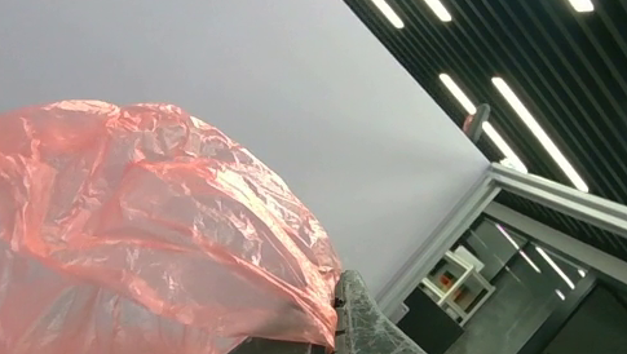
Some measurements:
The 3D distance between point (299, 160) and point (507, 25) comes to 2.50 m.
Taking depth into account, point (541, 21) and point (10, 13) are 2.54 m apart.
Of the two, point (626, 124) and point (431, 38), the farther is point (431, 38).
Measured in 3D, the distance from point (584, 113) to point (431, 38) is 1.26 m.
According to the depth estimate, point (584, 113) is 3.07 m from the camera.
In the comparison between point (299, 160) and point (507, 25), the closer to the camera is point (299, 160).
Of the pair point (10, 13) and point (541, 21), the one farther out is point (541, 21).
